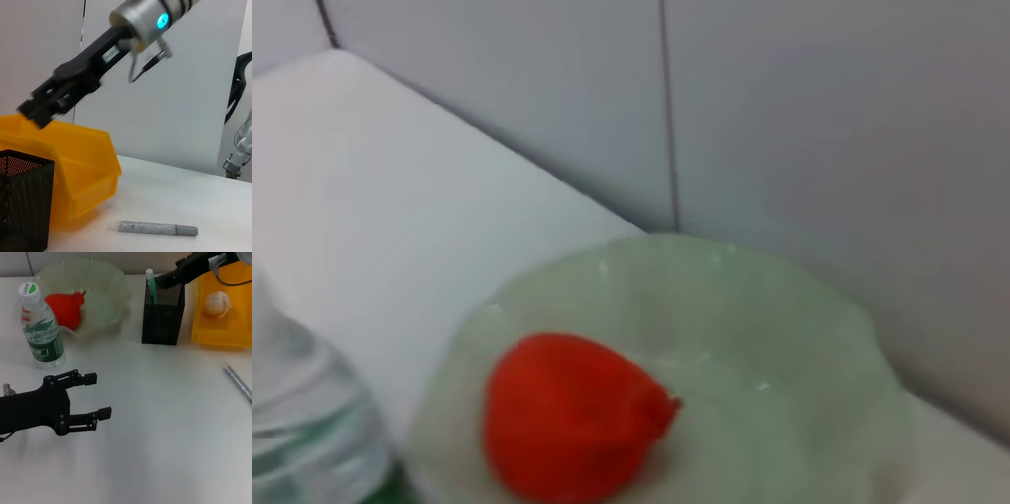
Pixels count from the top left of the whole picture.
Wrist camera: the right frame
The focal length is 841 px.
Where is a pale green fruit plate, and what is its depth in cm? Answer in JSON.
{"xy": [787, 367], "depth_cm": 43.4}
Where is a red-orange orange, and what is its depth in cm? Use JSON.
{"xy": [569, 414], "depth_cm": 36.2}
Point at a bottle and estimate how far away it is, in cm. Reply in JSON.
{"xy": [313, 464], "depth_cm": 29.2}
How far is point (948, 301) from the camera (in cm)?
41.0
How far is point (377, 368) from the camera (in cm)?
47.4
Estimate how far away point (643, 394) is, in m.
0.379
